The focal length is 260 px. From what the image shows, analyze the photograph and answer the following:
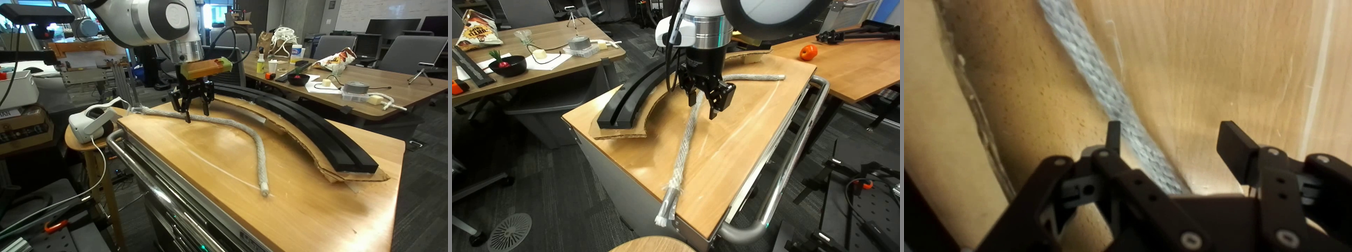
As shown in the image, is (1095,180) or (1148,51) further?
(1148,51)

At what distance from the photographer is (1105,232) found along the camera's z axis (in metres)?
0.208

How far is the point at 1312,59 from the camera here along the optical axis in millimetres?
162

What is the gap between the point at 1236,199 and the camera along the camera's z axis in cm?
9.4

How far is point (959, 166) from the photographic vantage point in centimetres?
12.3

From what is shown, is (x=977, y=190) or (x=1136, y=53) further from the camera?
(x=1136, y=53)

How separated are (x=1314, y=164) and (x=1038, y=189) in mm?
117

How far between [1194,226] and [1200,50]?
12.0cm

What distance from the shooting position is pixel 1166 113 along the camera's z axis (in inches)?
6.87

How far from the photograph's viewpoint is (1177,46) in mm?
160

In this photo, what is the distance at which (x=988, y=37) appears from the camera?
158mm

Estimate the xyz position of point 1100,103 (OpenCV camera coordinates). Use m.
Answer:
(-0.019, -0.016, 0.170)

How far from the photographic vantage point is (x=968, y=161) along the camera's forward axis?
123 millimetres

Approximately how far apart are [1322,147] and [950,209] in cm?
23.5

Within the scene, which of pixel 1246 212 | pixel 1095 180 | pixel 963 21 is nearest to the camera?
pixel 1246 212

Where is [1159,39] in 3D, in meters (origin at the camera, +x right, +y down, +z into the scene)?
(0.019, -0.054, 0.158)

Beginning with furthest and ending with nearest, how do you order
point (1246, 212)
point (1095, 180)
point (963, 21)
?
point (963, 21)
point (1095, 180)
point (1246, 212)

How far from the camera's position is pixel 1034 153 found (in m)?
0.184

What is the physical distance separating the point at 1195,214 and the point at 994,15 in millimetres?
156

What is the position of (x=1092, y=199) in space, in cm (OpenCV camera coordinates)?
(-1.7, 3.4, 11.9)

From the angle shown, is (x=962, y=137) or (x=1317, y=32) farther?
(x=1317, y=32)

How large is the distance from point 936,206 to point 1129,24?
5.58 inches

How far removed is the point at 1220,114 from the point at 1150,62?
0.195ft
